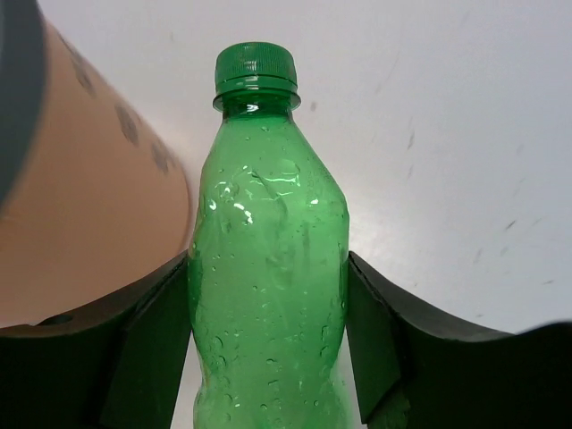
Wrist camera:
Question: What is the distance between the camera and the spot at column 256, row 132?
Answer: The depth is 11.2 cm.

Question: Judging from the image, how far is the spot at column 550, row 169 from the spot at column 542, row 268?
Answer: Looks like 9.6 cm.

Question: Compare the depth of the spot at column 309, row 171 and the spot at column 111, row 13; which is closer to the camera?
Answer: That's the spot at column 309, row 171.

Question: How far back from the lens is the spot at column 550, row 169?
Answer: Somewhere near 33.0 cm.

